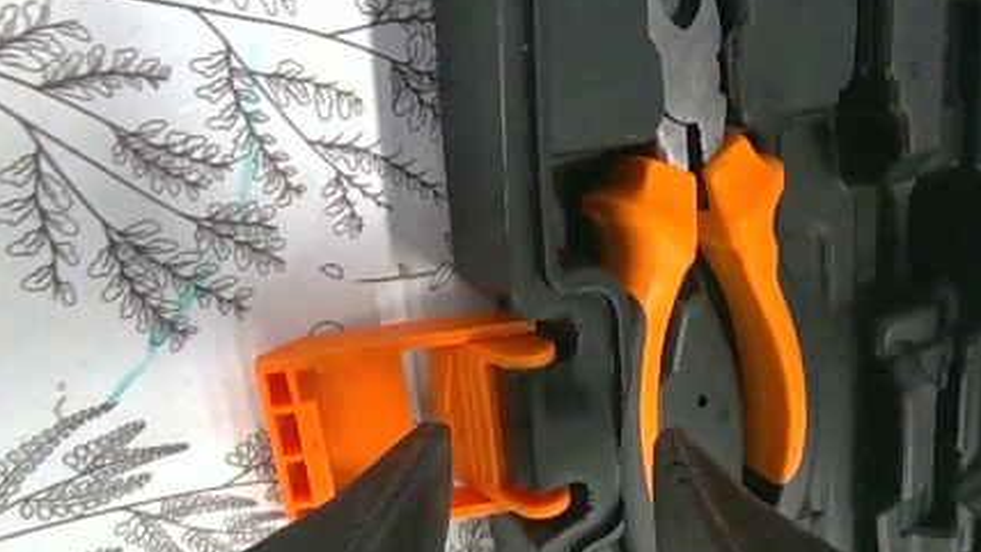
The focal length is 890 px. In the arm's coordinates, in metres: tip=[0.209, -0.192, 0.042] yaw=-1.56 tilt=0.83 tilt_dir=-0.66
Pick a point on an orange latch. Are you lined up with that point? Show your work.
Orange latch: pixel (338, 397)
Going straight down, the gripper lands at: (533, 434)
Error right in the image ≈ -0.025 m
Error up in the image ≈ 0.004 m
Image right, in the arm's axes = (cos(yaw), sin(yaw)) = (cos(-1.56), sin(-1.56)) = (0.011, -1.000)
Image up, in the arm's axes = (-sin(yaw), cos(yaw)) = (1.000, 0.011)
Move = error right × image right + error up × image up = -0.025 × (0.011, -1.000) + 0.004 × (1.000, 0.011) = (0.004, 0.025) m
Goal = tip + move = (0.209, -0.192) + (0.004, 0.025) = (0.213, -0.167) m
Length of the move = √(0.004² + 0.025²) = 0.025 m
Lined up (within 0.02 m)? 0.025 ≥ 0.02, so no
